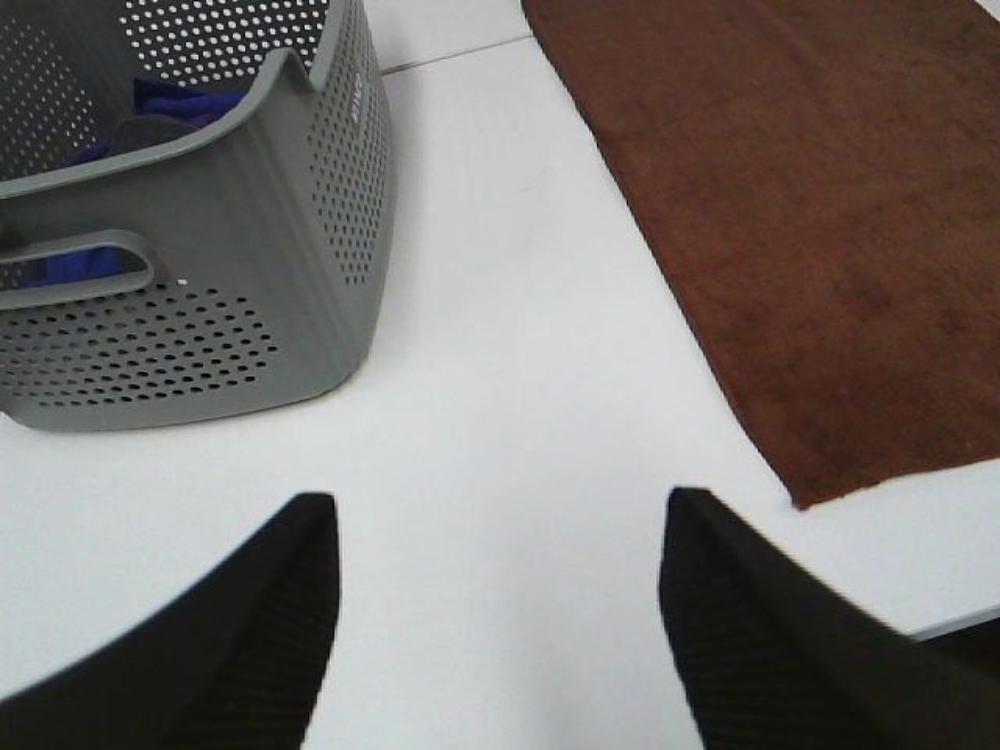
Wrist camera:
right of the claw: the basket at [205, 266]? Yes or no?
no
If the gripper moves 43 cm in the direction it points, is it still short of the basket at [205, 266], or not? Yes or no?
no
